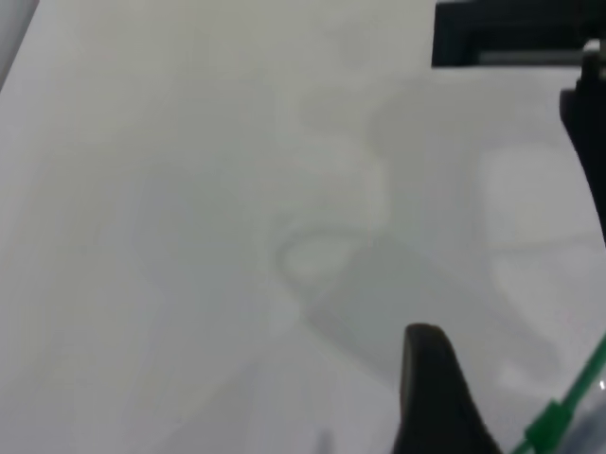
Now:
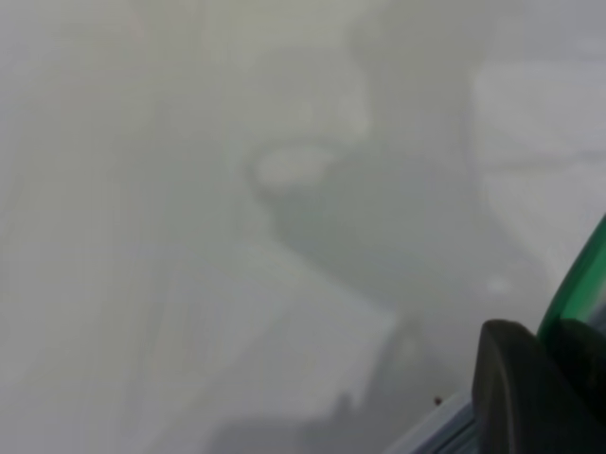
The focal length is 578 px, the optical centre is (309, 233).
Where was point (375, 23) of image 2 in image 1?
[377, 99]
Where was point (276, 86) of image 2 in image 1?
[291, 154]
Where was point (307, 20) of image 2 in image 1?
[318, 97]
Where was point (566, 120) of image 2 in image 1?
[546, 183]
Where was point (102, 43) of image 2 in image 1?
[143, 119]
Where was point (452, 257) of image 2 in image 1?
[443, 304]
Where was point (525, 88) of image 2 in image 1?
[509, 154]
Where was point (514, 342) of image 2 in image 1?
on the gripper
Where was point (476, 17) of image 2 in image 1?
[466, 93]
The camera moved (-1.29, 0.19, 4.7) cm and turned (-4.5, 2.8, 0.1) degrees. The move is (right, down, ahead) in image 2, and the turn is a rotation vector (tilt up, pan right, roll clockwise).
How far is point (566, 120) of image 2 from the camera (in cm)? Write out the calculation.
Match in image 1: (546, 183)
Lens distortion: small
Without the rotation = (546, 183) rotated by (4.5, -2.8, -0.1) degrees = (516, 138)
Disparity in x = 516 − 566 = -50 px
Pixels from centre = 516 − 309 = 207 px
Depth = (focal length × move right − pixels from centre × move ahead) ÷ disparity = (578 × (-1.29) − 207 × 4.7) ÷ (-50) = (-745.62 − 972.9) ÷ (-50) = -1718.52 ÷ (-50) = 34.4 cm
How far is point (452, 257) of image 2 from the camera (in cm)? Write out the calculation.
Match in image 1: (443, 304)
Lens distortion: small
Without the rotation = (443, 304) rotated by (4.5, -2.8, -0.1) degrees = (413, 258)
Disparity in x = 413 − 452 = -39 px
Pixels from centre = 413 − 309 = 104 px
Depth = (focal length × move right − pixels from centre × move ahead) ÷ disparity = (578 × (-1.29) − 104 × 4.7) ÷ (-39) = (-745.62 − 488.8) ÷ (-39) = -1234.42 ÷ (-39) = 31.7 cm
